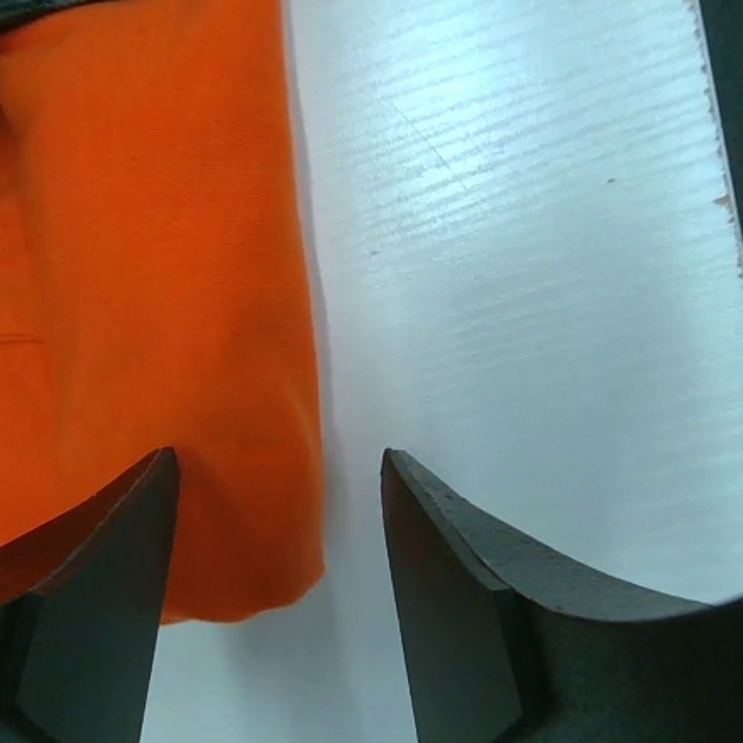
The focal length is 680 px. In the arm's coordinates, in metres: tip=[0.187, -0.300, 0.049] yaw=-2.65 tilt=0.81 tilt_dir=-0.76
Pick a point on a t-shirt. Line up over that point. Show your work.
T-shirt: at (129, 278)
Spot straight below the gripper: (295, 456)
Error right in the picture ~ -0.039 m
Error up in the picture ~ 0.044 m
Picture right, in the arm's axes = (cos(yaw), sin(yaw)) = (cos(-2.65), sin(-2.65)) = (-0.882, -0.472)
Picture up, in the arm's axes = (-sin(yaw), cos(yaw)) = (0.472, -0.882)
Move = error right * picture right + error up * picture up = -0.039 * (-0.882, -0.472) + 0.044 * (0.472, -0.882) = (0.055, -0.020) m
Goal = tip + move = (0.187, -0.300) + (0.055, -0.020) = (0.242, -0.320) m
Distance to move = sqrt(0.055**2 + (-0.020)**2) = 0.059 m
Already lined up (within 0.02 m)? 0.059 >= 0.02, so no
